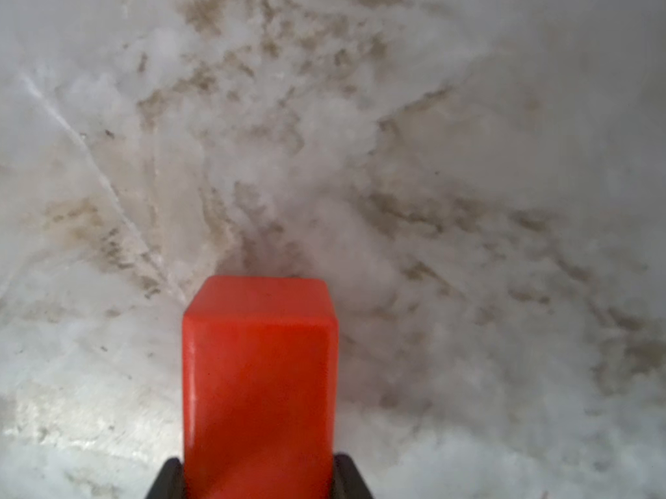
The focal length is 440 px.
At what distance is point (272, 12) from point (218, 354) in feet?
0.241

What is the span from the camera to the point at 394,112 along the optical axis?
105 mm

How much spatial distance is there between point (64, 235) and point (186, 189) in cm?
3.5

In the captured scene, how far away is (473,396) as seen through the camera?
0.119 m

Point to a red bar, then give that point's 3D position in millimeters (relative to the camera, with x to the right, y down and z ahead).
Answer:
(258,371), at (-14, 21, 81)

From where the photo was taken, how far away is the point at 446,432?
0.121m

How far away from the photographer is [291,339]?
8.1 centimetres

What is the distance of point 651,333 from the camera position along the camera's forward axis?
0.391 feet

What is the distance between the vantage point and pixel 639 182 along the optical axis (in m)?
0.112

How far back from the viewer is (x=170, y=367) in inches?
4.43

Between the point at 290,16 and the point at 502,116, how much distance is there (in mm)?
54

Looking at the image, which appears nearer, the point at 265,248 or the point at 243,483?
the point at 243,483

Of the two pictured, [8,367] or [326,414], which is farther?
[8,367]

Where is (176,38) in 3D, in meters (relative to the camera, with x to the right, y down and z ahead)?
(-0.038, -0.047, 0.098)

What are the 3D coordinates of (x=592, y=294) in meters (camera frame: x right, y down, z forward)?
(0.060, 0.010, 0.117)

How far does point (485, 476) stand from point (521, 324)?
0.128 ft

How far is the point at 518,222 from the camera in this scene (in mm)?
112
